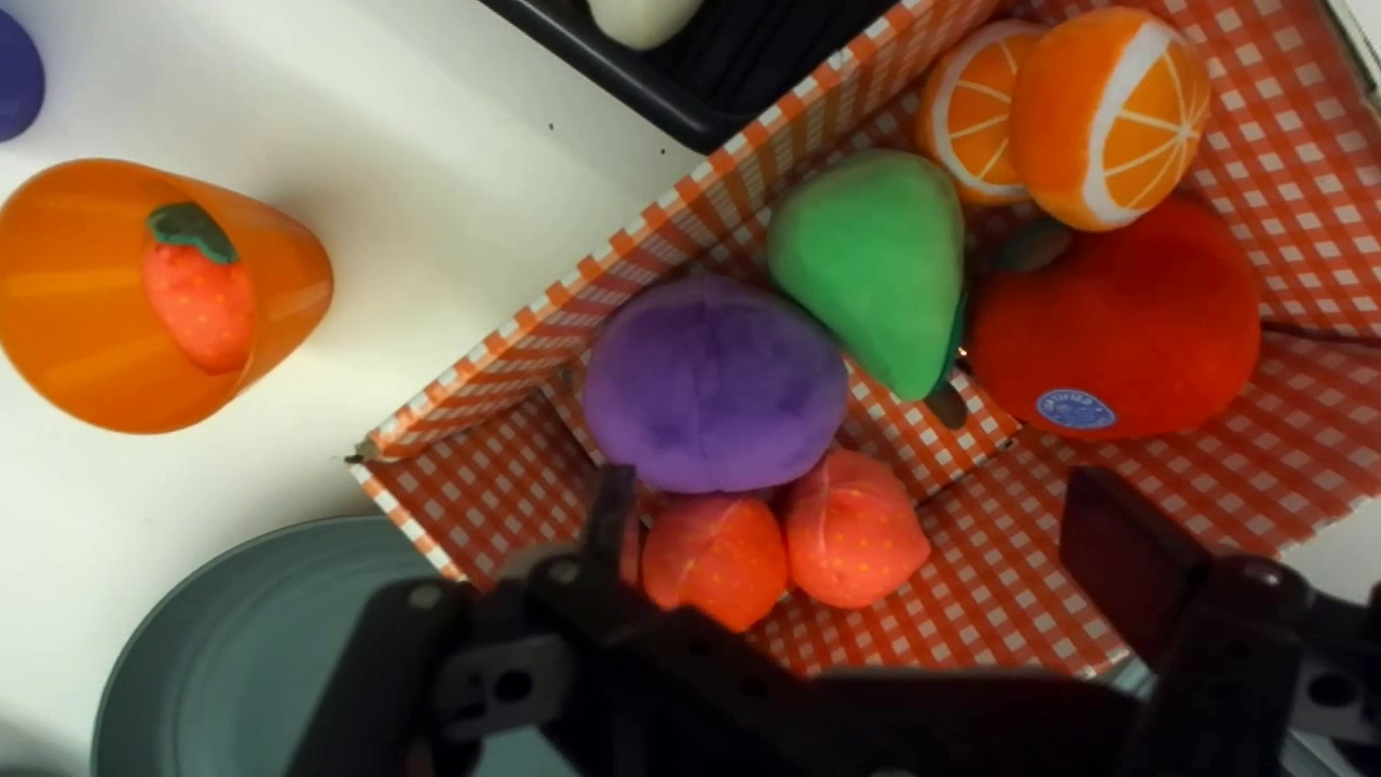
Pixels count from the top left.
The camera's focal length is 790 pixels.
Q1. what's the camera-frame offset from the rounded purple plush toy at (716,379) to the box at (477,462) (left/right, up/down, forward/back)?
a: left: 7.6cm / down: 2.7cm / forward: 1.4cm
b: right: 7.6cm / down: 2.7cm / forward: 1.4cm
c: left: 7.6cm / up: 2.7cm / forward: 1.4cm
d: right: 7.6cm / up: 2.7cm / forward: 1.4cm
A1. a

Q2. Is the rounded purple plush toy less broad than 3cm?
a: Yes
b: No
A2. b

